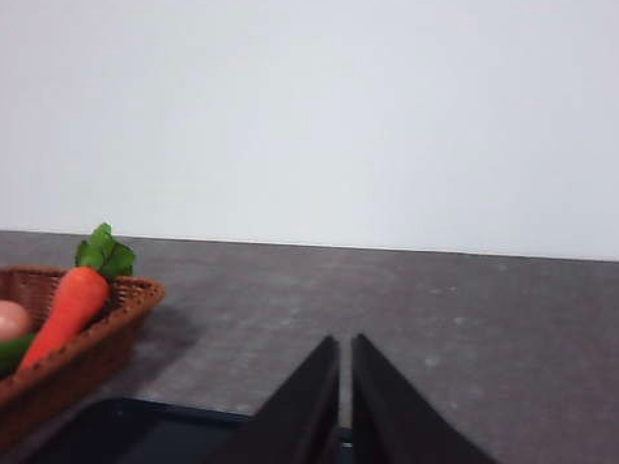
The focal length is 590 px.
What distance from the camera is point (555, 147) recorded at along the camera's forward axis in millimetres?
671

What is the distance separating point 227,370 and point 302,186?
13.24 inches

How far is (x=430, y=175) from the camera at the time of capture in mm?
728

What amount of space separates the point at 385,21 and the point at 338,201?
0.771 ft

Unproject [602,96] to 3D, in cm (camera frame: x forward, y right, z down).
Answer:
(63.8, 32.7, -15.1)

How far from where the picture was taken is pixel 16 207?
0.943 meters

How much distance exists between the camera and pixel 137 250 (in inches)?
33.17

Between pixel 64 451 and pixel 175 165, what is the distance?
0.483 metres

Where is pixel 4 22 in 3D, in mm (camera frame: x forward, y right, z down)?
(825, -417, -287)

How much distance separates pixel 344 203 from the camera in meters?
0.777

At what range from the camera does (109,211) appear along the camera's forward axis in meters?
0.895

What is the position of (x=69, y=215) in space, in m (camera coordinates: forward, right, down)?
(0.919, -0.363, -0.026)

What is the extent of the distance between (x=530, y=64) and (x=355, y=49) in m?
0.203

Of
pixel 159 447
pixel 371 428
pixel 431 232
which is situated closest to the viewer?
pixel 371 428

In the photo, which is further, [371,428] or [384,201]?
[384,201]

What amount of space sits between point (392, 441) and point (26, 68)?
35.43 inches

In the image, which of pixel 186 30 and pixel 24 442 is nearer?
pixel 24 442

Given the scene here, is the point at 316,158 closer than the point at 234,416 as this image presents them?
No

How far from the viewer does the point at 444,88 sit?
0.685 m

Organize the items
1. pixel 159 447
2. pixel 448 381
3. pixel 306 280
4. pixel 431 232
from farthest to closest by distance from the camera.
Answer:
pixel 431 232 > pixel 306 280 > pixel 448 381 > pixel 159 447

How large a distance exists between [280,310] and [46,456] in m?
0.261

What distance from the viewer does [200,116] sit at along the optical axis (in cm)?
79.3

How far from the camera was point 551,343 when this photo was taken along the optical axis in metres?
0.516
